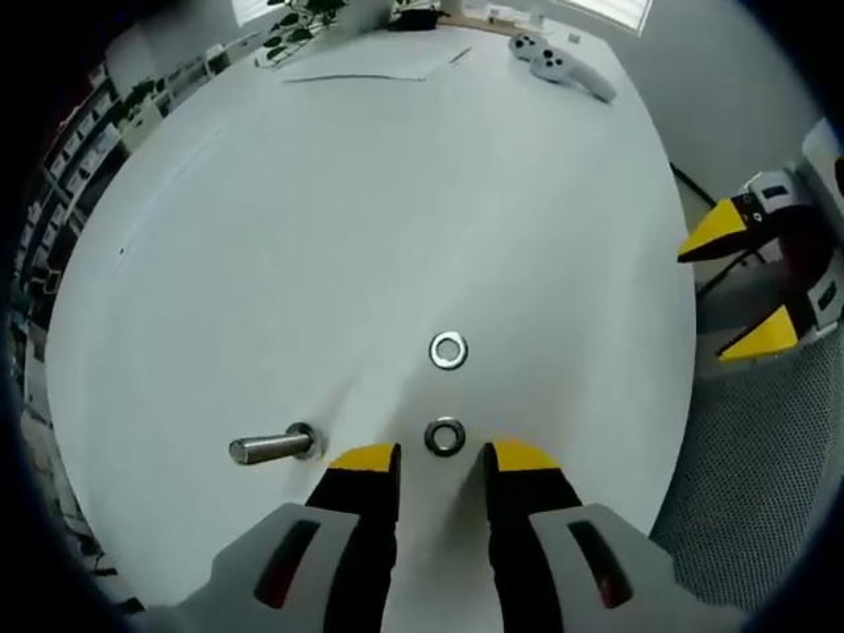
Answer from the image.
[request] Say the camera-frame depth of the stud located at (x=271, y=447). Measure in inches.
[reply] 3.4
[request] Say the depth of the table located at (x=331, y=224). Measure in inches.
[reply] 6.5
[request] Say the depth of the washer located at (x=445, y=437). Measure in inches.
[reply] 5.0
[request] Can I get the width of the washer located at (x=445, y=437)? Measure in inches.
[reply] 0.8
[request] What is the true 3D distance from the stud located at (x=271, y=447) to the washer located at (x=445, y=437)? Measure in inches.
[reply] 3.2
